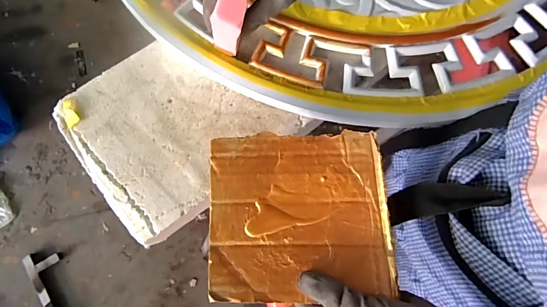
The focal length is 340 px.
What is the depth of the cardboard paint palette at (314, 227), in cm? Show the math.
Edge pixels: (209, 217), (389, 217)
Physical size ~ 16.6 cm
Size in pixels = 389 - 209 = 180 px
Depth = focal length * physical size / size in pixels = 340 * 16.6 / 180 = 31.4 cm
